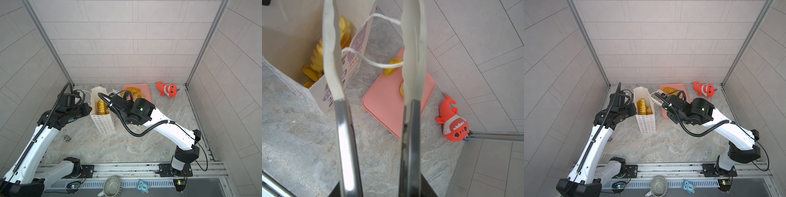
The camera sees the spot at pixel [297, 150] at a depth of 298 millimetres.
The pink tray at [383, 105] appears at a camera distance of 472 millimetres.
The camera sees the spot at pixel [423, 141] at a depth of 542 millimetres.
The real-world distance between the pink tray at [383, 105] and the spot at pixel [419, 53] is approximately 404 millimetres.
